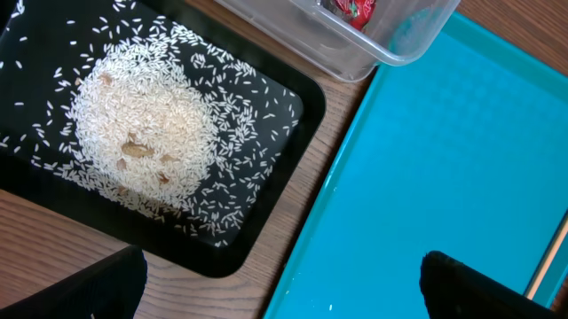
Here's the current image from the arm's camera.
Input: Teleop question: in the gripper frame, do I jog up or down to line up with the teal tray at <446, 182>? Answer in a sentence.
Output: In the tool frame, pointing straight at the teal tray at <446, 182> requires the gripper to move down.
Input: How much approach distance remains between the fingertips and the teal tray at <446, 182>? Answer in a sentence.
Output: Along the gripper's pointing direction, the teal tray at <446, 182> lies ahead of the fingertips by 19.0 centimetres.
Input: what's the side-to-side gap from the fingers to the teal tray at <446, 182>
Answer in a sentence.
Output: Seen from the wrist camera, the teal tray at <446, 182> is offset from the fingertips by 17.0 centimetres right.
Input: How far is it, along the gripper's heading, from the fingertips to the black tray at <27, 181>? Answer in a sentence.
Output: The gripper's remaining advance to be level with the black tray at <27, 181> is 13.3 centimetres.
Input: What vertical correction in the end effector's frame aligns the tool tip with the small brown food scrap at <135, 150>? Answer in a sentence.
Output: In the gripper's own frame, the vertical correction needed to align with the small brown food scrap at <135, 150> is 3.1 centimetres down.
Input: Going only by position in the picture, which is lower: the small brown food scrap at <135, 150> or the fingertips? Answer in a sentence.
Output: The fingertips are lower in the picture.
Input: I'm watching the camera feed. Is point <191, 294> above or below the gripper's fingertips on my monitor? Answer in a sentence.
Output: In the 2D image, point <191, 294> is below the gripper's fingertips.
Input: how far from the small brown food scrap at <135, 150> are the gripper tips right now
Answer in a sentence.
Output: The gap between the jaw tips and the small brown food scrap at <135, 150> is about 20.8 centimetres.
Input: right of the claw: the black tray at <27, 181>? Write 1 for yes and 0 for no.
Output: 0
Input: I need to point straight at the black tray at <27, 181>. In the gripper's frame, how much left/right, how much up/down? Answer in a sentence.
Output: To line the gripper up with the black tray at <27, 181> in its own frame, it should move 21.3 centimetres left and 4.7 centimetres down.
